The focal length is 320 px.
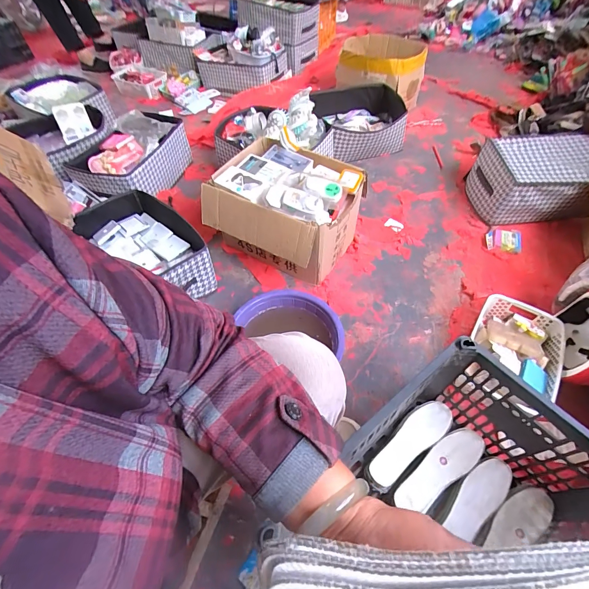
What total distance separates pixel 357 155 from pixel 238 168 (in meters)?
0.697

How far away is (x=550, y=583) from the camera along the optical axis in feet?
0.578

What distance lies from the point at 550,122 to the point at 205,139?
1585 mm

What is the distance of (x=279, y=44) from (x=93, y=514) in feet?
7.834

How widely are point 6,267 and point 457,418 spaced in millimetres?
843

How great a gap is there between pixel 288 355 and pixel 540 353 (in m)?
0.746

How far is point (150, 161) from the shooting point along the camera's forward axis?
1278 millimetres

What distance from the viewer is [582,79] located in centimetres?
154.9

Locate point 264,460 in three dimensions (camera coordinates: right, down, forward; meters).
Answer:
(-0.025, 0.137, 0.267)

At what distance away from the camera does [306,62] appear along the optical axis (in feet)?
6.752

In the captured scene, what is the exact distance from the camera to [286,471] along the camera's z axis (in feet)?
0.858

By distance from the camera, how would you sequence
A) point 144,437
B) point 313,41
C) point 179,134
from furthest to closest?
point 313,41
point 179,134
point 144,437

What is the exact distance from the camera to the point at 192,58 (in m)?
2.305

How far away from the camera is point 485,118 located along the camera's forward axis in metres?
1.650

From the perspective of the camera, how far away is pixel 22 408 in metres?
0.163

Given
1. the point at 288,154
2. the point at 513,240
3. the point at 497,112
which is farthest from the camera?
the point at 497,112

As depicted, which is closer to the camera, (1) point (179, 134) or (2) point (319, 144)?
(2) point (319, 144)

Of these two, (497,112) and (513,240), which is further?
(497,112)

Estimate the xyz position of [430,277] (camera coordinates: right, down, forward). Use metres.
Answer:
(0.445, -0.054, 1.057)

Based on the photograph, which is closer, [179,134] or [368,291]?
[368,291]

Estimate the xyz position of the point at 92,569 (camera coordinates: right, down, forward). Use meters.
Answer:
(-0.117, 0.159, 0.187)

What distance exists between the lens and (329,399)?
1.179 feet

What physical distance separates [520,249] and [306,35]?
175.7 cm
